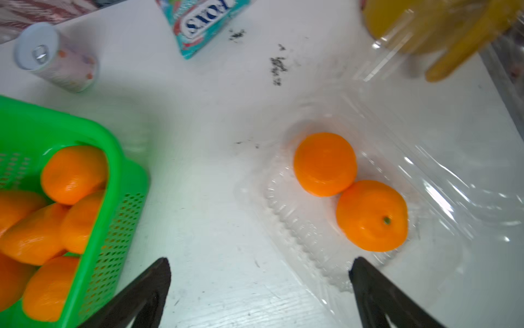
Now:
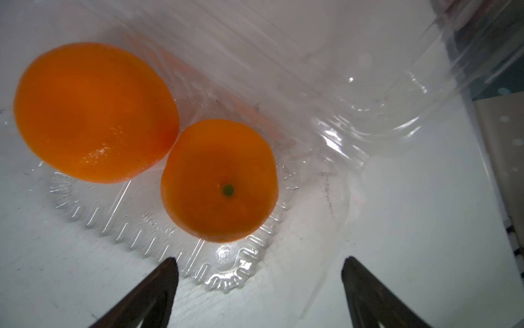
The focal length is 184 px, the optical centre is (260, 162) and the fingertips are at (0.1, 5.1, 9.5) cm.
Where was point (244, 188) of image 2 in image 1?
[394, 223]
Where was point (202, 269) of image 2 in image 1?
[332, 267]
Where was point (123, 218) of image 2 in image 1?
[294, 215]
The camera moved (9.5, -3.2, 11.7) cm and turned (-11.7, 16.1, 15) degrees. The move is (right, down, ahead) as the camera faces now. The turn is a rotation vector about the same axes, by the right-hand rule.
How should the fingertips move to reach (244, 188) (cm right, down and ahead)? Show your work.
Match in image 1: (394, 223)
Lens distortion: small
With the camera's turn undone = (394, 223) rotated by (11.7, -16.1, -15) degrees = (329, 154)
Parallax in x = 329 - 244 = 85 px
Pixels from centre = 329 - 260 = 69 px
Depth = (focal length · move right - pixels from centre · move ahead) / parallax = (184 · 9.5 - 69 · 11.7) / 85 = (1748 - 807.3) / 85 = 940.7 / 85 = 11.1 cm
Right of the camera = (x - centre x) · depth / focal length = (244 - 260) · 11.1 / 184 = -1.0 cm
Down from the camera = (y - centre y) · depth / focal length = (188 - 162) · 11.1 / 184 = 1.6 cm
Offset = (right, down, depth) - fingertips = (-1.0, 1.6, 11.1) - (0.1, 5.1, 9.5) = (-1.1, -3.5, 1.6) cm
Between the fingers? no
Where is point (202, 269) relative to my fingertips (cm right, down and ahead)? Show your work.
Match in image 1: (332, 267)
Lens distortion: small
With the camera's turn undone = (332, 267) rotated by (11.7, -16.1, -15) degrees = (290, 204)
Parallax in x = 290 - 202 = 88 px
Pixels from centre = 290 - 260 = 30 px
Depth = (focal length · move right - pixels from centre · move ahead) / parallax = (184 · 9.5 - 30 · 11.7) / 88 = (1748 - 351) / 88 = 1397 / 88 = 15.9 cm
Right of the camera ≈ -5.0 cm
Down from the camera ≈ 8.7 cm
Offset = (right, down, depth) - fingertips = (-5.0, 8.7, 15.9) - (0.1, 5.1, 9.5) = (-5.1, 3.6, 6.4) cm
Between the fingers? no
